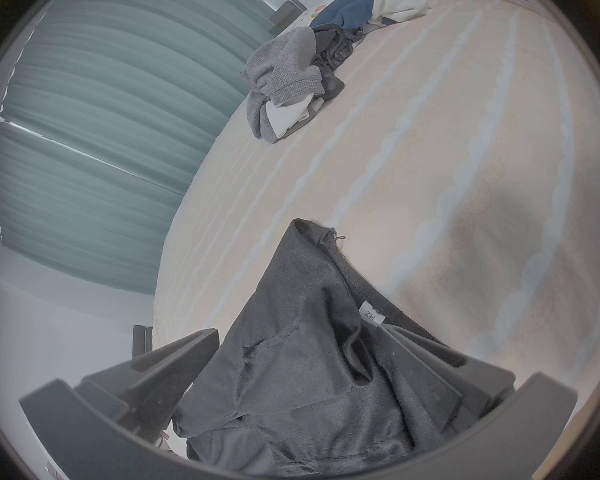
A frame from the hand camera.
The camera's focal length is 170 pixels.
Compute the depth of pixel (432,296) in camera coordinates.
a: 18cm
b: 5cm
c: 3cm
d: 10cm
d
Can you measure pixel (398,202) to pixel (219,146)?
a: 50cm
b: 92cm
b
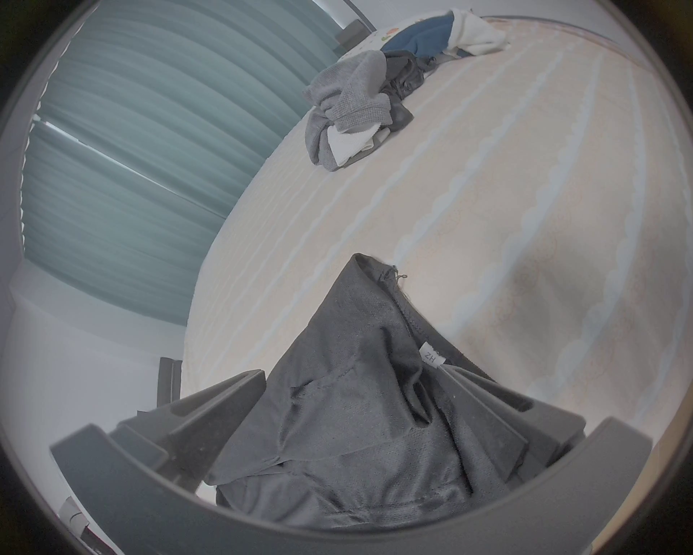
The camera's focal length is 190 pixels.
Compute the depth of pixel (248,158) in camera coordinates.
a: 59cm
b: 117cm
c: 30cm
b
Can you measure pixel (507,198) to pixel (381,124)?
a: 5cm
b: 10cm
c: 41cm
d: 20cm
d
